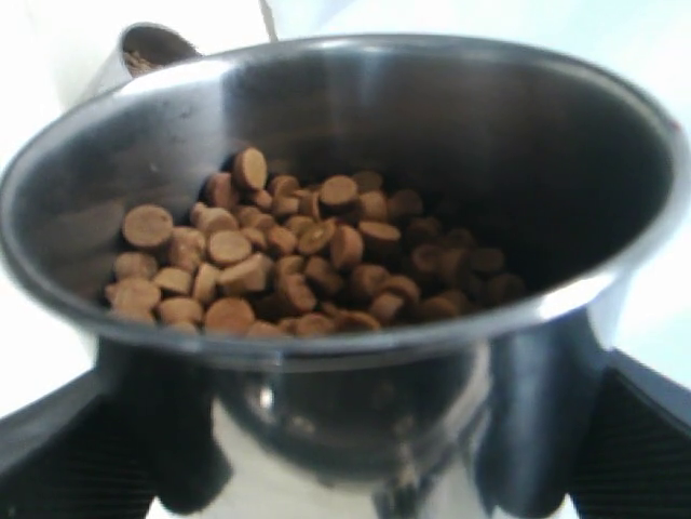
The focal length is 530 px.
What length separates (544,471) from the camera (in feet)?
0.27

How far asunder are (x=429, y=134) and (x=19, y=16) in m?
0.42

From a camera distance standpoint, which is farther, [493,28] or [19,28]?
[493,28]

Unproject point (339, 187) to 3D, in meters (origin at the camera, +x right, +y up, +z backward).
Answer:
(-0.001, 0.012, -0.134)

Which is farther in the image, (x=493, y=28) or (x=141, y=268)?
(x=493, y=28)

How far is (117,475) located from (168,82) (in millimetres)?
83

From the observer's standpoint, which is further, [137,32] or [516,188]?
[137,32]

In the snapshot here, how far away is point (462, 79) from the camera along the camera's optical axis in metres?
0.13

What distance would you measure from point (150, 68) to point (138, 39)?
22mm

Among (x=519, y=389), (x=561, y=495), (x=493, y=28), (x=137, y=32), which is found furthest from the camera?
(x=493, y=28)

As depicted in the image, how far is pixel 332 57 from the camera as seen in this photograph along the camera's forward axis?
136 millimetres

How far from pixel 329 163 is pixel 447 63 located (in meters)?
0.04

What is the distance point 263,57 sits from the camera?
0.442 feet

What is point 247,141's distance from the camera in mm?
138

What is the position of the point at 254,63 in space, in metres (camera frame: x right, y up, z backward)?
(-0.023, 0.043, -0.134)

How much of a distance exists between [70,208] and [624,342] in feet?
1.55

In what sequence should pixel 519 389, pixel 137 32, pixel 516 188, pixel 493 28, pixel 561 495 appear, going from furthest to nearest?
1. pixel 493 28
2. pixel 137 32
3. pixel 516 188
4. pixel 561 495
5. pixel 519 389

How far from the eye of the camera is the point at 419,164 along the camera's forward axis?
0.457ft

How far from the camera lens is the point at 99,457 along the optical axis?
0.08 metres

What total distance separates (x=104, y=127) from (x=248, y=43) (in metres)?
0.59

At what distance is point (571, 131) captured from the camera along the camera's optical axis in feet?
0.36

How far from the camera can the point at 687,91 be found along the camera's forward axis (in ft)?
1.37

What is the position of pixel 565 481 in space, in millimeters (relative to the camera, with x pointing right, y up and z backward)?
(39, -43, -94)
